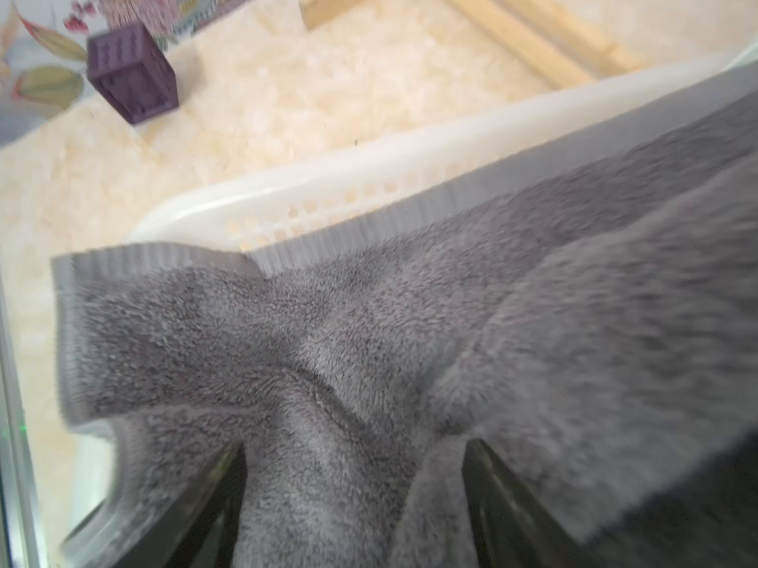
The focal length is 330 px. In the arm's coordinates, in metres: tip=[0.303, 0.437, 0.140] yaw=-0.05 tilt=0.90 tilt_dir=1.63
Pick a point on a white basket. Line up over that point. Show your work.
White basket: pixel (301, 199)
Where the gripper would land: (369, 457)
Gap right in the image ≈ -0.030 m
Gap up in the image ≈ 0.105 m
Image right, in the arm's axes = (cos(yaw), sin(yaw)) = (cos(-0.05), sin(-0.05)) = (0.999, -0.050)
Image up, in the arm's axes = (-sin(yaw), cos(yaw)) = (0.050, 0.999)
Move = gap right · image right + gap up · image up = -0.030 · (0.999, -0.050) + 0.105 · (0.050, 0.999) = (-0.025, 0.106) m
New position = tip + move = (0.303, 0.437) + (-0.025, 0.106) = (0.278, 0.543) m
Length of the move = √((-0.025)² + 0.106²) = 0.109 m
Lined up before the move (within 0.02 m)? 0.109 ≥ 0.02, so no
